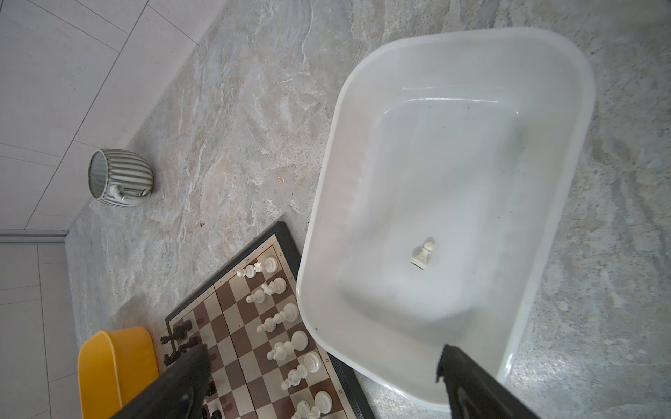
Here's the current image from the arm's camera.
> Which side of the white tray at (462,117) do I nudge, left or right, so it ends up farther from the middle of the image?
left
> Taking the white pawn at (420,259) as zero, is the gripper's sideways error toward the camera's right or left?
left
